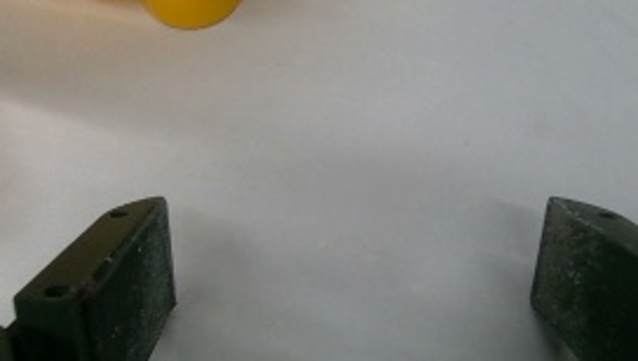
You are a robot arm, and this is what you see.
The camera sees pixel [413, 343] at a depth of 10.0 centimeters.
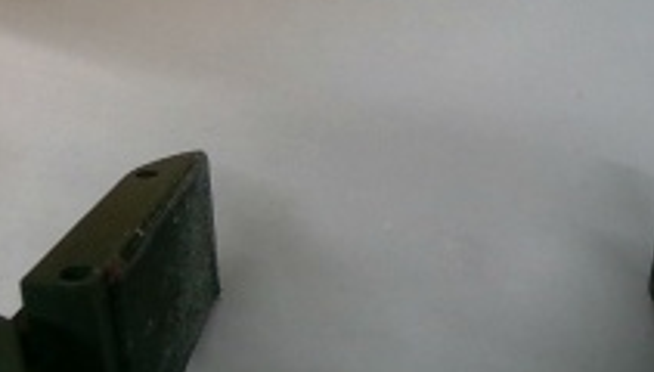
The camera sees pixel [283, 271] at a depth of 10.7 centimeters.
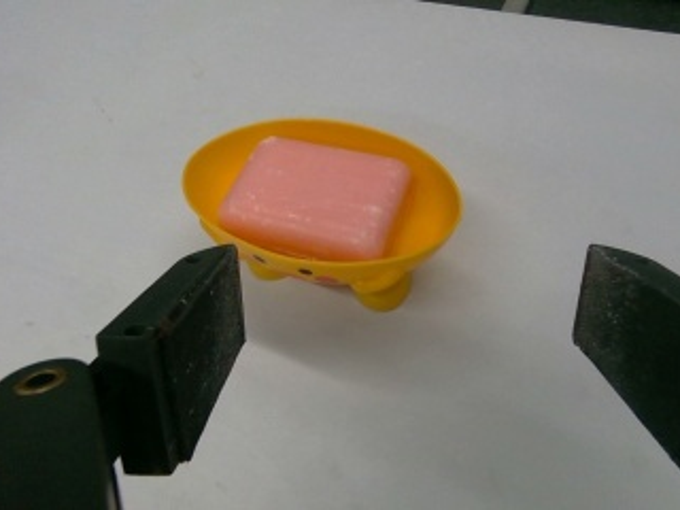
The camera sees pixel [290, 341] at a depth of 22.5 centimeters.
